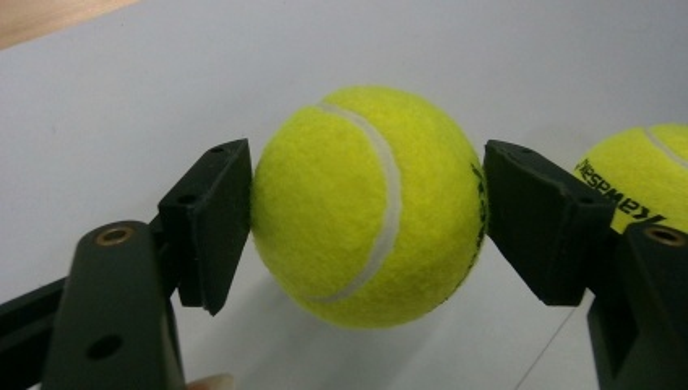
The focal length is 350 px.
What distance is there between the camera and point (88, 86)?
0.192 m

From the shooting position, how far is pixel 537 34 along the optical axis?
0.258 metres

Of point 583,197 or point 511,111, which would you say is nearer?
point 583,197

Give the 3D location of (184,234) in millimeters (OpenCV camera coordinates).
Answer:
(-34, 9, 74)

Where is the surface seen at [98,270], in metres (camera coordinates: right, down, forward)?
(-0.044, 0.014, 0.063)

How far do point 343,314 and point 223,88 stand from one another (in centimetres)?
15.8

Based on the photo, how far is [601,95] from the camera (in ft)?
0.779

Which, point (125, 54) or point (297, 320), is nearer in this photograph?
point (297, 320)

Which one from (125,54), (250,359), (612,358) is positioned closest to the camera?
(612,358)

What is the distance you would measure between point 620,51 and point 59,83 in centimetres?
37.4

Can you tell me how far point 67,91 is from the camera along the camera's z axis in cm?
18.9

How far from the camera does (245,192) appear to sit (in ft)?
0.343

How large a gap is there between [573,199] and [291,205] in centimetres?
6.6

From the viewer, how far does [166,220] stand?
7.4 cm

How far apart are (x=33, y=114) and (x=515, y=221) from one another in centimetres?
22.9

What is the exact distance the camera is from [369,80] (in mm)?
217

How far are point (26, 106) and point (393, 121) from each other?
20.3cm

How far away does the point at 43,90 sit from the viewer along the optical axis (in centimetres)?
18.7

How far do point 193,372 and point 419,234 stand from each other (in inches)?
4.40

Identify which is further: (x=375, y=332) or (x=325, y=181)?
(x=375, y=332)

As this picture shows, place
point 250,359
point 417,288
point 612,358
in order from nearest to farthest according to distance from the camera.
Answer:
point 612,358 < point 417,288 < point 250,359

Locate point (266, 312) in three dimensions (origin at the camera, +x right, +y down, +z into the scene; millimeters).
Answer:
(-32, 51, 150)

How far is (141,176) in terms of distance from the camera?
0.172 metres
